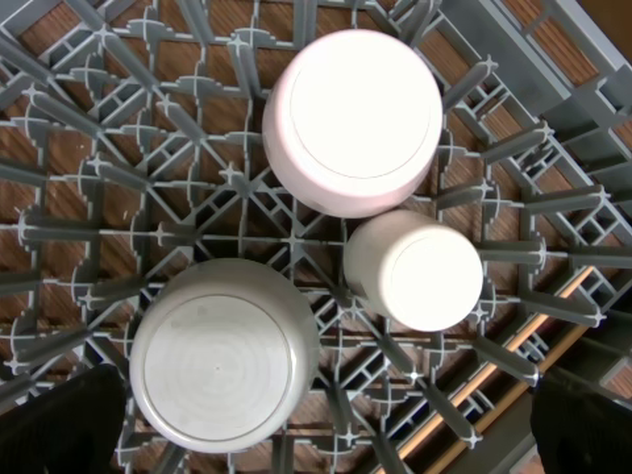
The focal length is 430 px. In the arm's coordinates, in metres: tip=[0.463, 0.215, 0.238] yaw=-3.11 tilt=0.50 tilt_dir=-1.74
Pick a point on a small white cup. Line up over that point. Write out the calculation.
Small white cup: pixel (412, 262)
Going straight down, the gripper lands at: (298, 301)
Offset right in the image: about 0.057 m
Offset up in the image: about 0.026 m
Image right, in the arm's axes = (cos(yaw), sin(yaw)) = (cos(-3.11), sin(-3.11)) = (-1.000, -0.032)
Image up, in the arm's axes = (-sin(yaw), cos(yaw)) = (0.032, -1.000)
Move = offset right * image right + offset up * image up = 0.057 * (-1.000, -0.032) + 0.026 * (0.032, -1.000) = (-0.056, -0.028) m
Goal = tip + move = (0.463, 0.215) + (-0.056, -0.028) = (0.407, 0.187) m
Length of the move = sqrt((-0.056)^2 + (-0.028)^2) = 0.063 m
Lined up already (within 0.02 m)? 0.063 >= 0.02, so no
